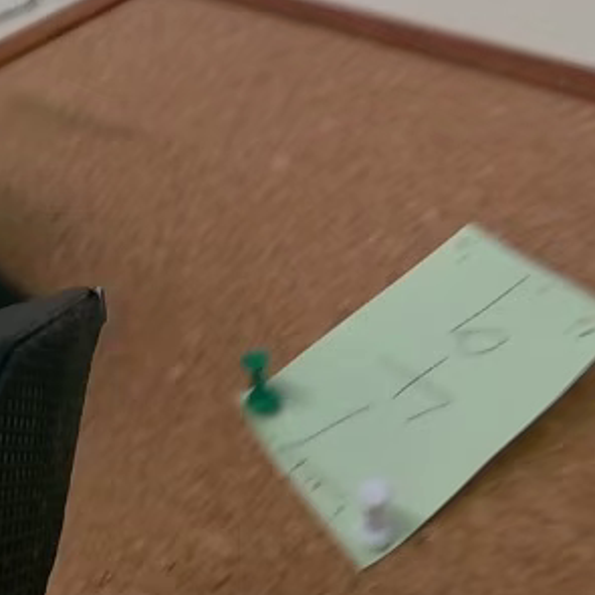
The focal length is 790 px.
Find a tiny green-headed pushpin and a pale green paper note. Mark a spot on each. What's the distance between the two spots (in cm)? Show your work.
Tiny green-headed pushpin: pixel (261, 400), depth ≈ 17.8 cm
Pale green paper note: pixel (446, 368), depth ≈ 17.9 cm
Gap across the image ≈ 4.2 cm
Depth gap = 17.9 - 17.8 = 0.1 cm
Total distance = sqrt(gap across the image^2 + depth gap^2) = sqrt(4.2^2 + 0.1^2) = 4.2 cm
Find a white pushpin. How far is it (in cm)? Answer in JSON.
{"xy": [374, 495], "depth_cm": 14.8}
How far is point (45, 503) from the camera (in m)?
0.079
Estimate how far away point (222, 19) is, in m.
0.336
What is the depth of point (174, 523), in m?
0.160
